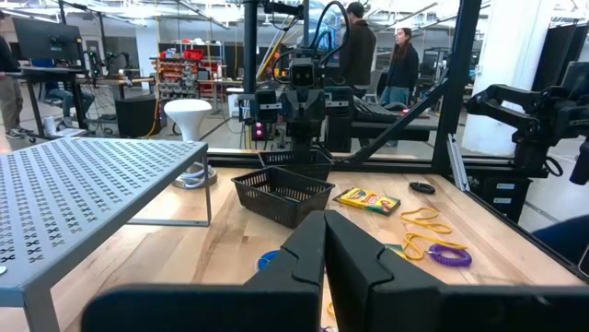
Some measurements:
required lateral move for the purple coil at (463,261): right
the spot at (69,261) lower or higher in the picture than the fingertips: lower
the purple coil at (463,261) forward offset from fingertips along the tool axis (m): 0.242
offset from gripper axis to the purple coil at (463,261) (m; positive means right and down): [0.216, 0.201]
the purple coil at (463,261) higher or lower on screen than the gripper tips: lower
